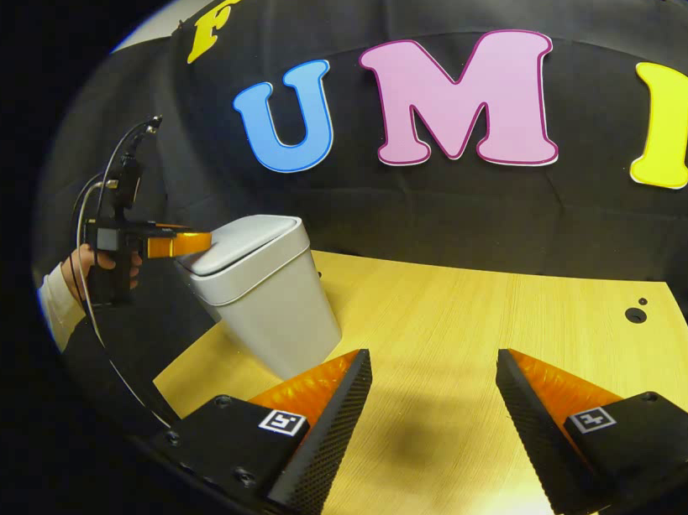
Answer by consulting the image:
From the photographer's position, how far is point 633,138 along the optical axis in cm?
20.0

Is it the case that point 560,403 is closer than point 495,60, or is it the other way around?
point 560,403

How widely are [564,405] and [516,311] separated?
50.0 cm

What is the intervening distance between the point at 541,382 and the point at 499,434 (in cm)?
33.1

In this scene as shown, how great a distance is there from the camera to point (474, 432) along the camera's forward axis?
29.1cm

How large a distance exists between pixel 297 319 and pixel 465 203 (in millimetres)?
425

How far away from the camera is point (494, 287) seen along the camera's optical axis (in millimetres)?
555

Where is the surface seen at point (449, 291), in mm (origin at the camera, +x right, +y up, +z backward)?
(246, -95, -596)

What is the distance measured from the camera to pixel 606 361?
0.269 metres

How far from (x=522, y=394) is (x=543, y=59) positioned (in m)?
0.520

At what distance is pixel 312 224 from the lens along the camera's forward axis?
32.10 inches

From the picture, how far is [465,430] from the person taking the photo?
30.0cm

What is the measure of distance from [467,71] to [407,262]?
56.8 cm

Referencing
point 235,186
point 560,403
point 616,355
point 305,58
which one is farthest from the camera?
point 235,186

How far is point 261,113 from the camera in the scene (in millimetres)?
613

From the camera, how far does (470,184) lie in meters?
0.470

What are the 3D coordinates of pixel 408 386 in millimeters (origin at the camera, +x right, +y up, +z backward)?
(98, -260, -413)

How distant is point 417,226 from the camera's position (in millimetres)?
620

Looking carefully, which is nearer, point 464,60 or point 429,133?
point 464,60

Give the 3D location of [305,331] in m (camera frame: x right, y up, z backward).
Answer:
(-0.080, -0.157, -0.490)

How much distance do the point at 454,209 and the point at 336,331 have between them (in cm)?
39.5

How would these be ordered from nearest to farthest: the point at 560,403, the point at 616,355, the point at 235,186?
the point at 560,403 → the point at 616,355 → the point at 235,186

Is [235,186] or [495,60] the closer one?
[495,60]
